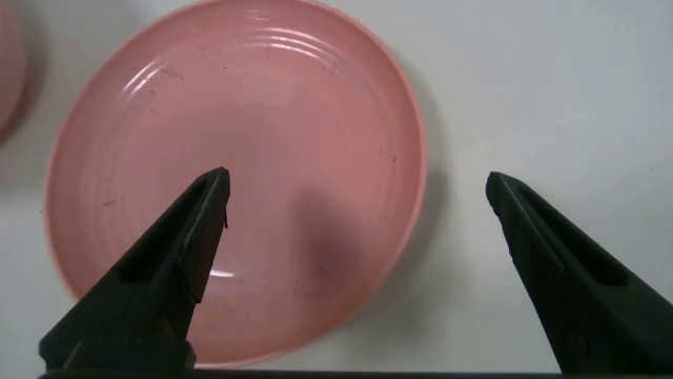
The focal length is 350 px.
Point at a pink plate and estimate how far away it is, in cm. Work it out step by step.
Location: (272, 125)
Endpoints: (84, 89), (399, 256)
Size in pixels = sqrt((399 - 84)^2 + (256 - 89)^2) = 357 px
Actual size ≈ 18.6 cm
Distance from the camera = focal length * actual size / size in pixels = 350 * 18.6 / 357 = 18.2 cm
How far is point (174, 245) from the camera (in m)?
0.09
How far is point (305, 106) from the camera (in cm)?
20.2
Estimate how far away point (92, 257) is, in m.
0.17
